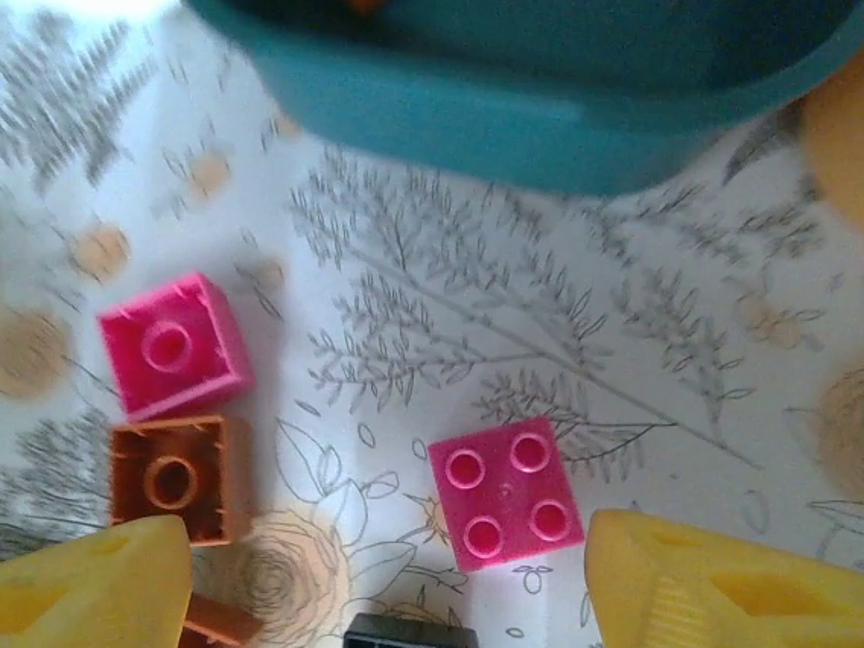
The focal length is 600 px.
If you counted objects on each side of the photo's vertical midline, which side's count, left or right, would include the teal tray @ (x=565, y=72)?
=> right
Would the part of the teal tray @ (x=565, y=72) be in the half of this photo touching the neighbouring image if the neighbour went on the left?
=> no
